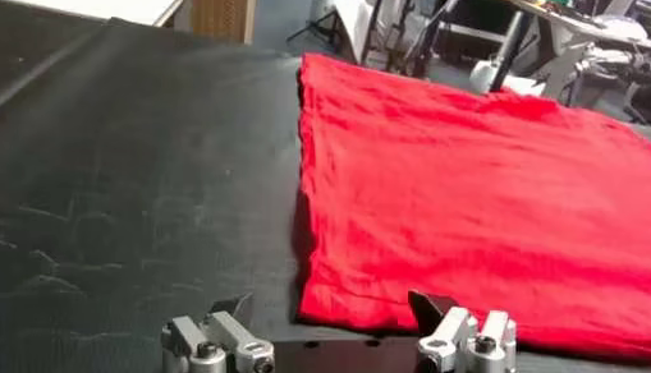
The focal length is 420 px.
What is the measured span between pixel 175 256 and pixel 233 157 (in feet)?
0.375

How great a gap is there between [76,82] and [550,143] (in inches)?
19.84

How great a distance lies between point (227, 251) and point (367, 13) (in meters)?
3.286

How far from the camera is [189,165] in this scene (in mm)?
310

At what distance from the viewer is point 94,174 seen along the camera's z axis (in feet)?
0.909

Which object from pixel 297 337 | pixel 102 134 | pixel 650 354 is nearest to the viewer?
pixel 297 337

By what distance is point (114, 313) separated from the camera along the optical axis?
7.76 inches

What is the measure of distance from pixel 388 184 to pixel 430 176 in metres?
0.049

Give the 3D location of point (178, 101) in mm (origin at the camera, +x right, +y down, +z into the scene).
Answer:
(-135, -78, 386)

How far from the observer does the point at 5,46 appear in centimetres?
40.0

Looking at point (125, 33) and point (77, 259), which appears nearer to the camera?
point (77, 259)

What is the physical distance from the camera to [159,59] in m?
0.451

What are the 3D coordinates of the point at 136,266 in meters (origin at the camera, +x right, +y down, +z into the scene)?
(-0.103, 0.043, 0.224)

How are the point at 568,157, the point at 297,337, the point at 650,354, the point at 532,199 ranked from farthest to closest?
the point at 568,157
the point at 532,199
the point at 650,354
the point at 297,337

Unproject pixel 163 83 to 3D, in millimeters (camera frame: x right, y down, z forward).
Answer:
(-159, -100, 409)

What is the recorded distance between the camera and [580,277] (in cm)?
30.3

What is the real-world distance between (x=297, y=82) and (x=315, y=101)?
2.15 inches

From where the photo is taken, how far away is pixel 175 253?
0.237 meters

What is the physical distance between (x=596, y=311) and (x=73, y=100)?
1.402ft

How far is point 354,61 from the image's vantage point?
3101 millimetres

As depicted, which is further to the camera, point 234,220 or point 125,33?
point 125,33

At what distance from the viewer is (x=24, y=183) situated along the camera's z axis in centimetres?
25.5

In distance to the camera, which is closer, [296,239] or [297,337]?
[297,337]
